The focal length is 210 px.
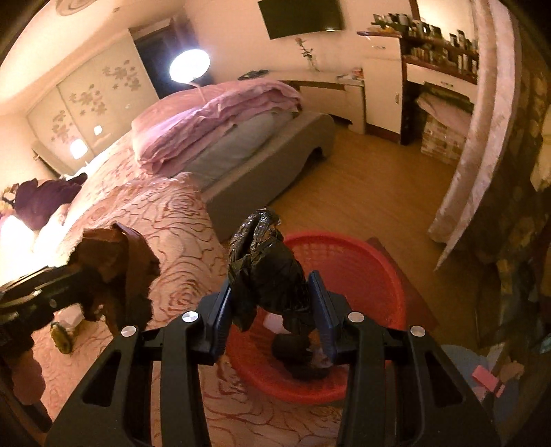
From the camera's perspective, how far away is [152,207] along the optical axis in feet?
1.075

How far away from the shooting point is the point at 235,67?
2.459 metres

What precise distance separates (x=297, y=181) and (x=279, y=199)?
0.171m

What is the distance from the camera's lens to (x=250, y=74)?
209.0 centimetres

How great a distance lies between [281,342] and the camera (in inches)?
10.10

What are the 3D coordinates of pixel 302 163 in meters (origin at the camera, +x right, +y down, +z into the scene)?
(0.162, -0.353, 1.142)

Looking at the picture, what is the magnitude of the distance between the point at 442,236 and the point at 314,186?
0.710 metres

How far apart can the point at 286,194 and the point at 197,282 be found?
95.9 cm

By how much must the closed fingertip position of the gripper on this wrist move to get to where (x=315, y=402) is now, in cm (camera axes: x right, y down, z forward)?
(3.9, 13.0, 1.6)

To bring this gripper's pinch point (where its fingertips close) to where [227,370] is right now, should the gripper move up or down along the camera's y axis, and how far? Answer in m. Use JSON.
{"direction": "down", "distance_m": 0.104}

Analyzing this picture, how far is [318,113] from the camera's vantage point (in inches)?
42.48

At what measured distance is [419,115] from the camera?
42.05 inches

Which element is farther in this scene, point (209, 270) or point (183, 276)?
point (209, 270)

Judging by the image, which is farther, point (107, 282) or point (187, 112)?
point (187, 112)

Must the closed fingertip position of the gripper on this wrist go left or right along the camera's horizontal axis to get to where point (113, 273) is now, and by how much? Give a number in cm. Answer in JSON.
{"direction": "left", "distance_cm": 10.3}

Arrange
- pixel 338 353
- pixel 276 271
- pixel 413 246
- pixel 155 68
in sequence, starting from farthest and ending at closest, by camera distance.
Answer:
pixel 155 68 → pixel 413 246 → pixel 276 271 → pixel 338 353

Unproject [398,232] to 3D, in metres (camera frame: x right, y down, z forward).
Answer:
(0.556, 0.026, 0.829)

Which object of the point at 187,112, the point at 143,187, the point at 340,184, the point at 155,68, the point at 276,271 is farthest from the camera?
the point at 155,68

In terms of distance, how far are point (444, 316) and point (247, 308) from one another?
0.823 m

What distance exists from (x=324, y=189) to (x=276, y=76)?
153.2 cm

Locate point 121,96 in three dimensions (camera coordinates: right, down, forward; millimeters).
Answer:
(-2528, -2169, 2340)

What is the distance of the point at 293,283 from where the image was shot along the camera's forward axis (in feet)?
0.334

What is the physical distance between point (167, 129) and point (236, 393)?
0.956 m

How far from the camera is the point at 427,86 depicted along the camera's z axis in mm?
901

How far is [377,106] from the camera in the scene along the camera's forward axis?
1138 millimetres

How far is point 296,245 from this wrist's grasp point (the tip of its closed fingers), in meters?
0.155

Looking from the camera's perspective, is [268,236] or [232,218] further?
[232,218]
